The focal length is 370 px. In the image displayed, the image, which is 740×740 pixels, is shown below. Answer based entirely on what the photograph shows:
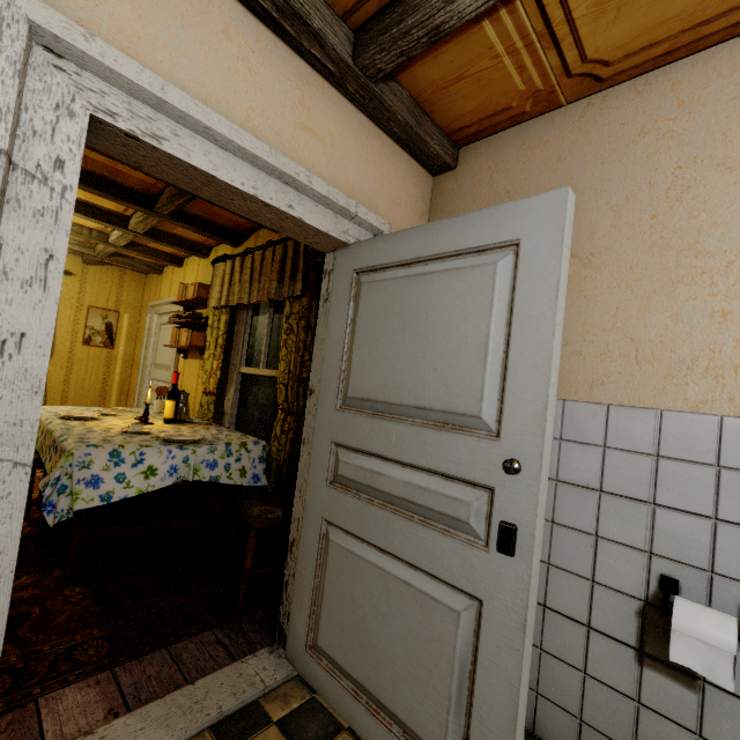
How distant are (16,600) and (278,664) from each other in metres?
1.54

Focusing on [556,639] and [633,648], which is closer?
[633,648]

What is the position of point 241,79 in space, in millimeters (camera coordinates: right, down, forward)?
(-497, -1121, 1426)

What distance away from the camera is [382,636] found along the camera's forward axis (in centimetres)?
146

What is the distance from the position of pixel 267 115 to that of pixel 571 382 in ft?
5.70

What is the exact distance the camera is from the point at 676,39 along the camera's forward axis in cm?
147

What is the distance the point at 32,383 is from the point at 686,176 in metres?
2.40

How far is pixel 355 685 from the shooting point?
1538mm

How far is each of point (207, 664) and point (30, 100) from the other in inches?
90.1

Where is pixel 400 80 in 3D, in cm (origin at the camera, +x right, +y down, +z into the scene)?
(15, -142, 181)

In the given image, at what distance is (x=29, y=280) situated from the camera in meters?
1.02

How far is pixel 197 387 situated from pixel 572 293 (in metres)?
4.11

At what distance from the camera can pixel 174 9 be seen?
1.25 m

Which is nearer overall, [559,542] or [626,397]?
[626,397]

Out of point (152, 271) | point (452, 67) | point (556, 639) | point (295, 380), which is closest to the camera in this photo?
point (556, 639)

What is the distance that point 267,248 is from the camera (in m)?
3.36

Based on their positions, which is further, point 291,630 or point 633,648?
point 291,630

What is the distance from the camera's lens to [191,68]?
1.30m

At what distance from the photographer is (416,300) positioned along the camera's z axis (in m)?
1.54

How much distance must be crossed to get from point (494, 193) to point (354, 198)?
797 mm

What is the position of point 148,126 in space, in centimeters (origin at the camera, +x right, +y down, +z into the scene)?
(-72, -79, 121)

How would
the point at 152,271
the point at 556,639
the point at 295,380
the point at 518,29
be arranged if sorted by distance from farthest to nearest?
the point at 152,271, the point at 295,380, the point at 556,639, the point at 518,29

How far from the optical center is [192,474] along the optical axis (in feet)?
8.13
